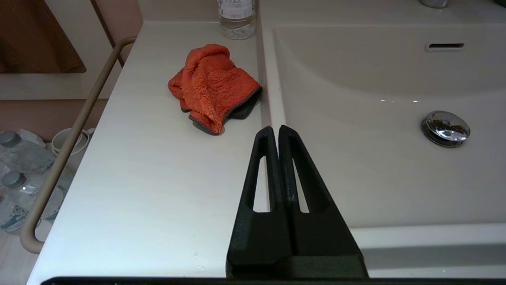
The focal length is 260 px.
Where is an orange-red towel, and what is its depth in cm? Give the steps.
Pixel: (214, 87)
Edge pixels: (185, 59), (239, 119)
Size in the image = sqrt((239 - 185)**2 + (119 - 59)**2) = 81 px
Real size ~ 10.2 cm
Distance = focal length * real size / size in the image = 260 * 10.2 / 81 = 32.7 cm
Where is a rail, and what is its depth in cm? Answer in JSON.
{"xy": [67, 146], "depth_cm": 36.5}
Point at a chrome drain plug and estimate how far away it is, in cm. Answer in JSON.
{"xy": [446, 127], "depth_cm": 41.6}
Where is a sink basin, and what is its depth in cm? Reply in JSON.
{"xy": [375, 173], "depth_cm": 36.2}
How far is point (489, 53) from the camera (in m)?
0.430
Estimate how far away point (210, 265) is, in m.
0.237
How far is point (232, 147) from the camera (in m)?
0.322
